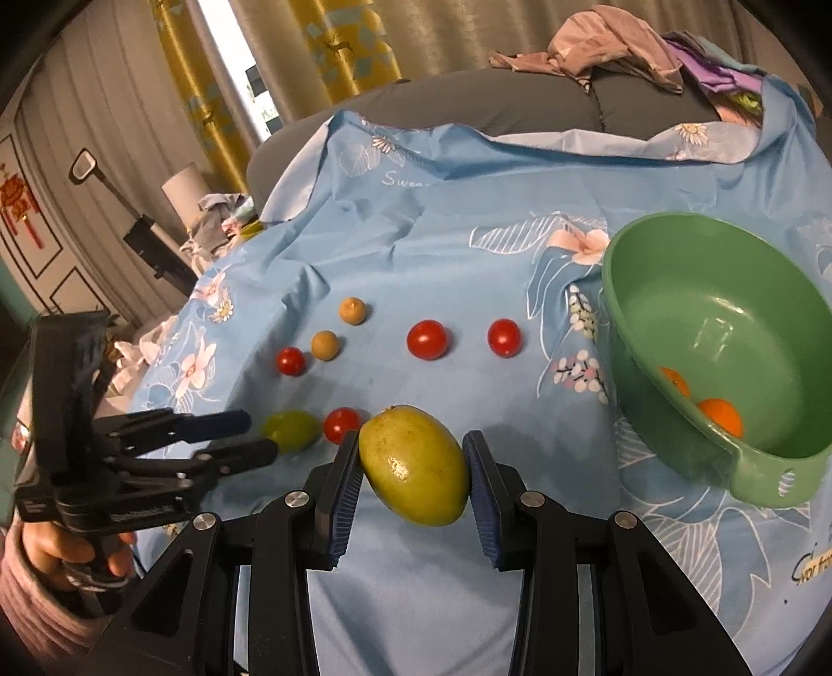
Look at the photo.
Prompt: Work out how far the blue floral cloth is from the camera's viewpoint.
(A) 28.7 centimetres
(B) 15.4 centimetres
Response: (A)

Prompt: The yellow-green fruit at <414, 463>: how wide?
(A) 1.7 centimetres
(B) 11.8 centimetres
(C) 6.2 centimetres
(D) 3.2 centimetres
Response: (D)

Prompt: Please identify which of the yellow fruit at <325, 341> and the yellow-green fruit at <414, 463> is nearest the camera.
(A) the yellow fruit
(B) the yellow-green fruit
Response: (B)

